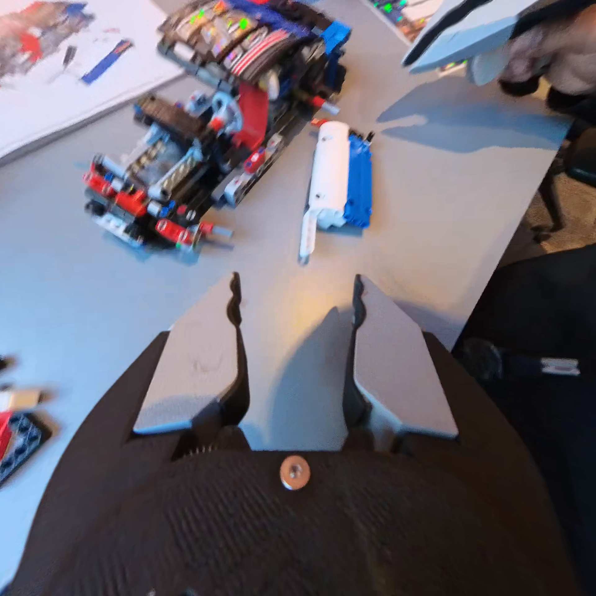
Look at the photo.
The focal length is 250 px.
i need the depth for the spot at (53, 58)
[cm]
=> 22.9
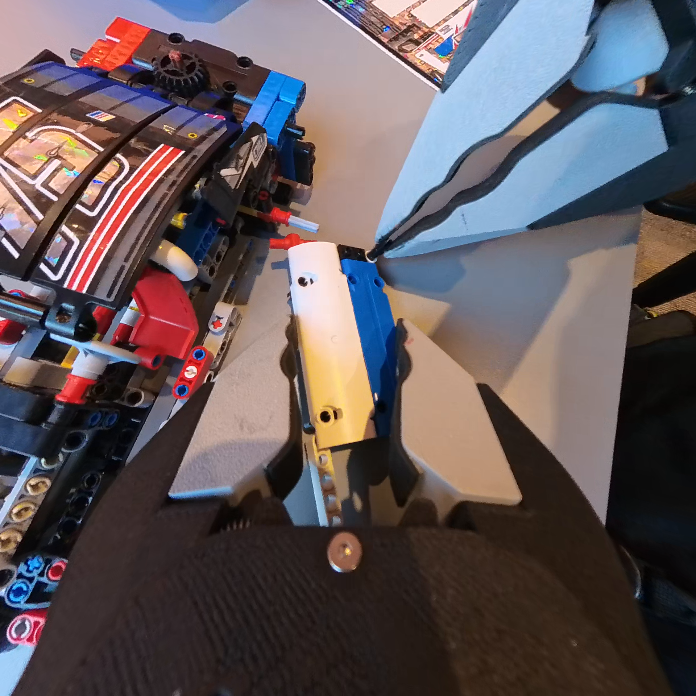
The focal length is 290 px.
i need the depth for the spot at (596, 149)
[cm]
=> 9.5
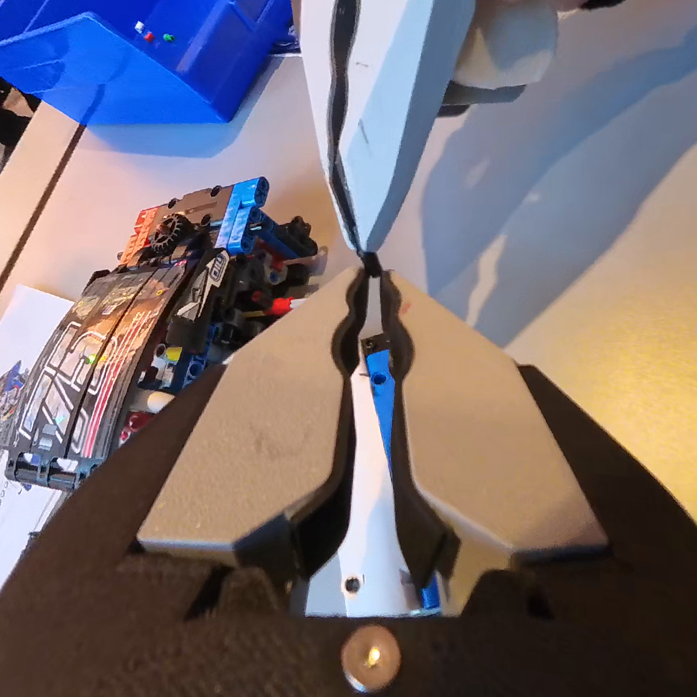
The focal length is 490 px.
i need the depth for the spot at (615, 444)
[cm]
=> 7.7
